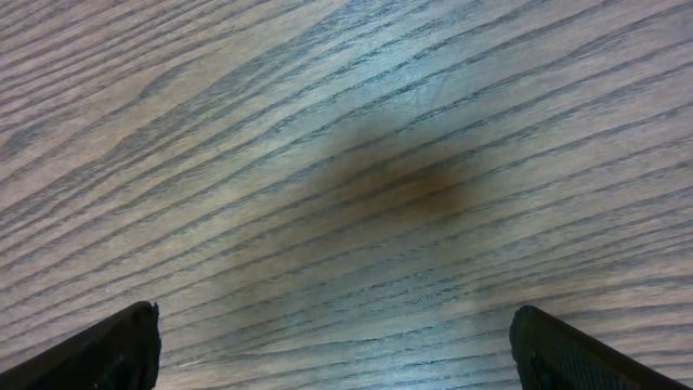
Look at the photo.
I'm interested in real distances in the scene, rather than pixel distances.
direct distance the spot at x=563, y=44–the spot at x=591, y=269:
8 cm.
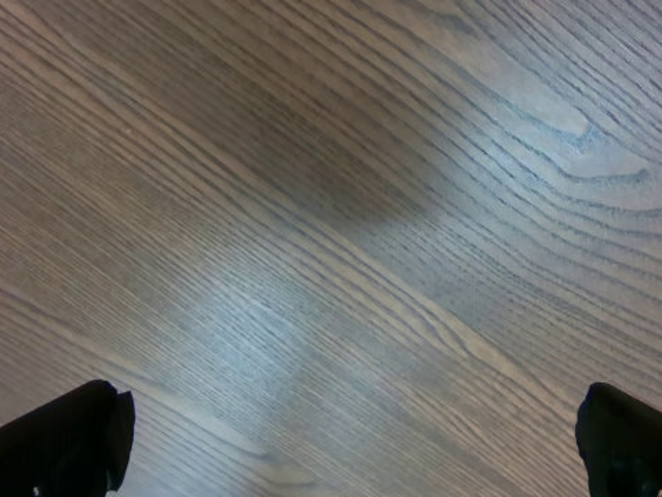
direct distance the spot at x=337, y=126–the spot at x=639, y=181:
16 cm.
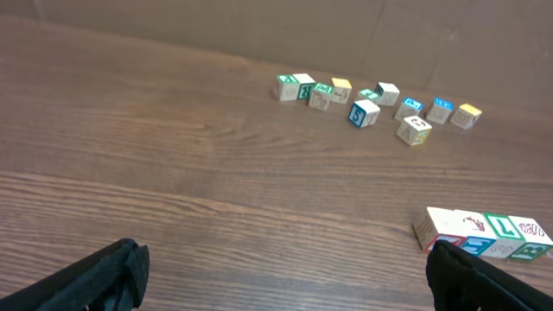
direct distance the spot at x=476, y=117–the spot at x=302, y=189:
37 cm.
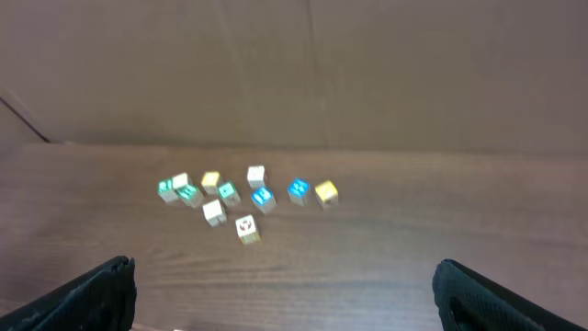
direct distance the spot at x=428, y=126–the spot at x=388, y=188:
13 cm.
